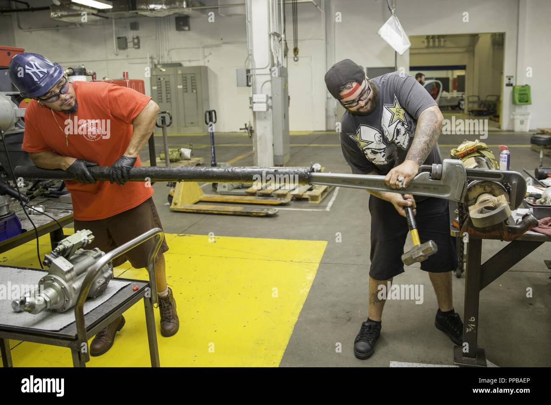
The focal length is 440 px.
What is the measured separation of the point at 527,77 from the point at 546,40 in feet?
3.25

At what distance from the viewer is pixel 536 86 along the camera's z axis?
1199 centimetres

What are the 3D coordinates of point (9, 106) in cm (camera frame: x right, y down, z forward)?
(-163, -59, 269)

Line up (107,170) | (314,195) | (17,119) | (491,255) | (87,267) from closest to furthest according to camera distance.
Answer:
1. (87,267)
2. (107,170)
3. (17,119)
4. (491,255)
5. (314,195)

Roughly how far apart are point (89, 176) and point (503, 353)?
256 centimetres

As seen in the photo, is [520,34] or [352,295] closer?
[352,295]

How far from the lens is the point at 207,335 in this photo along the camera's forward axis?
2.92 m

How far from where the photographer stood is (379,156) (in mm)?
2432

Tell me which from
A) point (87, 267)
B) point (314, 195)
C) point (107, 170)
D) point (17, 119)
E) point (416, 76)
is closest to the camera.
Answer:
point (87, 267)

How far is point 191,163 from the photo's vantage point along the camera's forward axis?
8.59m

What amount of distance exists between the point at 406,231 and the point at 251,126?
6129mm

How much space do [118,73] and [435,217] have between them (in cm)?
1453

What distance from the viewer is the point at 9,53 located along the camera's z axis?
321 cm

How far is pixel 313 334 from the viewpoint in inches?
114

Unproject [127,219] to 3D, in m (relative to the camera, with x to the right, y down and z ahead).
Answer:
(-0.89, 0.10, 2.65)

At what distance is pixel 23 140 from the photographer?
2816 mm

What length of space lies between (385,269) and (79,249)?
65.3 inches

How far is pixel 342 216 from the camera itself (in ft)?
17.9

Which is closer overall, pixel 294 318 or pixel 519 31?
pixel 294 318

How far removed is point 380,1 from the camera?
1249cm

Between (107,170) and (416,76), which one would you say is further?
(416,76)

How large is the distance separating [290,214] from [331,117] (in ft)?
28.4

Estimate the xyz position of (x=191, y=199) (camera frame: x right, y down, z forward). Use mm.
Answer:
(-1161, -38, 6109)
